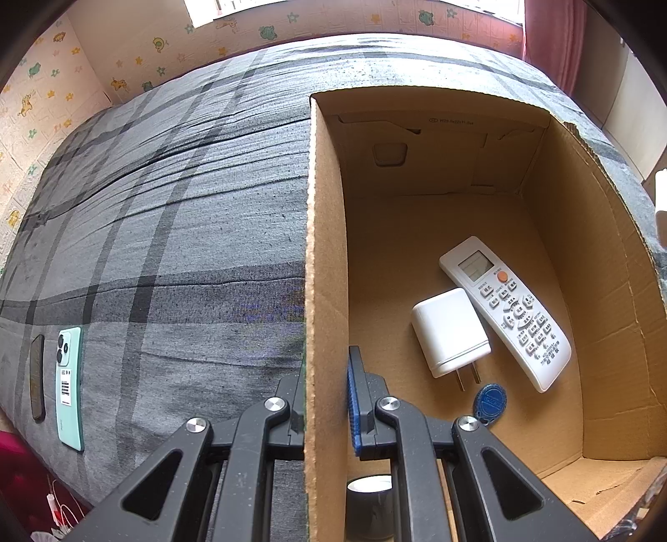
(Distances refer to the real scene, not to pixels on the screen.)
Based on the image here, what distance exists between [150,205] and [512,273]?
16.77 inches

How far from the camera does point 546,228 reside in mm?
180

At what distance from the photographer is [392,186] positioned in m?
0.222

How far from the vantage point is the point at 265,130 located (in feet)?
1.049

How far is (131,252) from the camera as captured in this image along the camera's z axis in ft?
0.821

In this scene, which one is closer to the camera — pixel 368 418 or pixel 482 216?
pixel 368 418

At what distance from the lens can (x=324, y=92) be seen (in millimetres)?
144

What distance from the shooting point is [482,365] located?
15.9cm

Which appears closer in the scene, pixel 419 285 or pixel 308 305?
pixel 308 305

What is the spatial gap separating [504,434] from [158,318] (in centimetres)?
31.3

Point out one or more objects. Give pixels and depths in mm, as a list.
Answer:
- blue tag (491, 398): 144 mm
- white remote (507, 311): 153 mm
- larger white charger (448, 332): 149 mm

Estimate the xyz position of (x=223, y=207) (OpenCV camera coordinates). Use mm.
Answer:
(-117, -89, 259)

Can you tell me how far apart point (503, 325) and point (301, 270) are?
0.164 metres

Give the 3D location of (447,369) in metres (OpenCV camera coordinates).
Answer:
(0.072, 0.049, 0.141)

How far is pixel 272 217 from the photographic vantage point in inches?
9.55

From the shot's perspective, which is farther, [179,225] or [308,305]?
[179,225]

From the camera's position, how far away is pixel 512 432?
0.132 metres

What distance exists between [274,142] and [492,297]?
1.029ft
